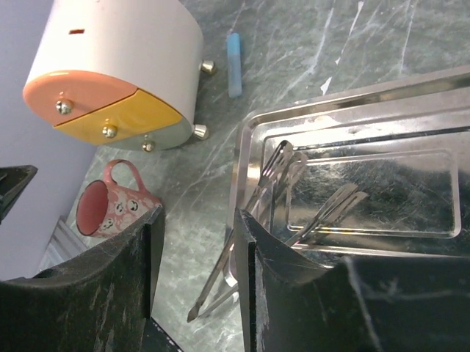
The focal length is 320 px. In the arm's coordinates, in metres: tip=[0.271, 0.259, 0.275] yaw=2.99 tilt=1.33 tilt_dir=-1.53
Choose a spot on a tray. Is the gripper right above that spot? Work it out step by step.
Tray: pixel (410, 137)
Going straight down, the gripper lands at: (358, 265)
Offset right in the picture ≈ 0.076 m
Offset up in the picture ≈ 0.129 m
Picture right, in the arm's axes = (cos(yaw), sin(yaw)) = (cos(2.99), sin(2.99)) = (-0.989, 0.151)
Picture up, in the arm's axes = (-sin(yaw), cos(yaw)) = (-0.151, -0.989)
Move = offset right * picture right + offset up * picture up = 0.076 * (-0.989, 0.151) + 0.129 * (-0.151, -0.989) = (-0.095, -0.116) m
Target = tip + move = (0.271, 0.259) + (-0.095, -0.116) = (0.176, 0.143) m
Length of the move = sqrt((-0.095)^2 + (-0.116)^2) = 0.150 m
Lined up (within 0.02 m)? 0.150 >= 0.02, so no
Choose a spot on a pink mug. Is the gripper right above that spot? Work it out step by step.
Pink mug: pixel (113, 204)
Going straight down, the gripper lands at: (358, 265)
Offset right in the picture ≈ -0.301 m
Offset up in the picture ≈ 0.097 m
Picture right, in the arm's axes = (cos(yaw), sin(yaw)) = (cos(2.99), sin(2.99)) = (-0.989, 0.151)
Picture up, in the arm's axes = (-sin(yaw), cos(yaw)) = (-0.151, -0.989)
Move = offset right * picture right + offset up * picture up = -0.301 * (-0.989, 0.151) + 0.097 * (-0.151, -0.989) = (0.283, -0.141) m
Target = tip + move = (0.271, 0.259) + (0.283, -0.141) = (0.554, 0.118) m
Length of the move = sqrt(0.283^2 + (-0.141)^2) = 0.316 m
Lined up (within 0.02 m)? 0.316 >= 0.02, so no
